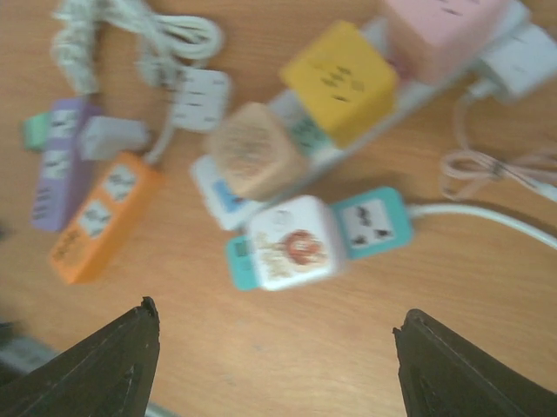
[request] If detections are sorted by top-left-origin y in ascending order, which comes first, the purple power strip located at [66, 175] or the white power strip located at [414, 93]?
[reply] the white power strip
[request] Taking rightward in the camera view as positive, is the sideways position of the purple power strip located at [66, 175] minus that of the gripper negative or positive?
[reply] negative
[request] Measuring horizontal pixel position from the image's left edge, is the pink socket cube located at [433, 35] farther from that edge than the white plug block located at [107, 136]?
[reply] yes
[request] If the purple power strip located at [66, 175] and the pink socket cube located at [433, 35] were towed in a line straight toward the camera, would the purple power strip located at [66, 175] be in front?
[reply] no
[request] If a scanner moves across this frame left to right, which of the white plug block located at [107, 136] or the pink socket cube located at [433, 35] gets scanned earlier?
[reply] the white plug block
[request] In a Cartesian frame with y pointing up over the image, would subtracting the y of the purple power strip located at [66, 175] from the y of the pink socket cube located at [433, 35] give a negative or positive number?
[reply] positive
